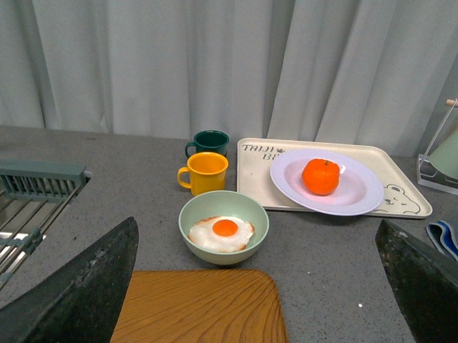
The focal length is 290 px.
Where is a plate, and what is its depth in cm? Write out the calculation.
Position in the image: (358, 193)
Edge pixels: (271, 168), (383, 196)
Span in the image = sqrt((383 - 271)^2 + (196 - 168)^2) = 115 px
Physical span: about 22.7 cm
Distance = focal length * physical span / span in the image = 290 * 22.7 / 115 = 57.2 cm
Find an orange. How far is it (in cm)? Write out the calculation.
Position in the image: (320, 173)
Edge pixels: (302, 176), (338, 176)
Span in the image = 338 - 302 = 36 px
Physical span: about 6.9 cm
Distance = focal length * physical span / span in the image = 290 * 6.9 / 36 = 55.6 cm
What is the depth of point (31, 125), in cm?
77.4
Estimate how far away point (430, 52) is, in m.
0.59
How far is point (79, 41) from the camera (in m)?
0.64
